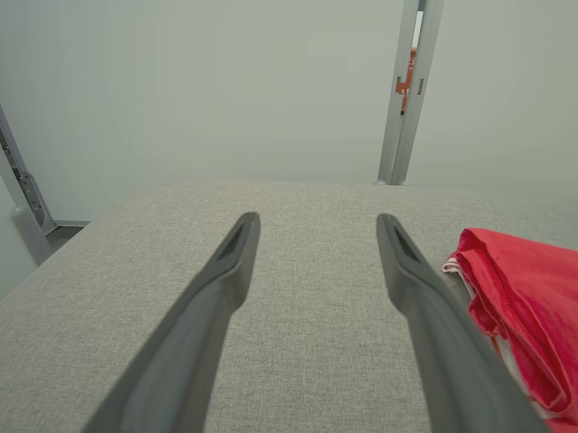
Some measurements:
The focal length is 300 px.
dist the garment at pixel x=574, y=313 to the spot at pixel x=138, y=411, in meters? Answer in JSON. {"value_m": 0.263}
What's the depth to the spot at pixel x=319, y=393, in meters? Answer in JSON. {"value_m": 0.198}
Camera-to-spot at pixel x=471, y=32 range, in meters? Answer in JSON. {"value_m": 0.589}
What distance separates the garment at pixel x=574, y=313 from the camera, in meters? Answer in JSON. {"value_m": 0.185}
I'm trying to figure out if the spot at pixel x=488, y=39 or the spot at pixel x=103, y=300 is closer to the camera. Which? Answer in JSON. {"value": "spot at pixel x=103, y=300"}
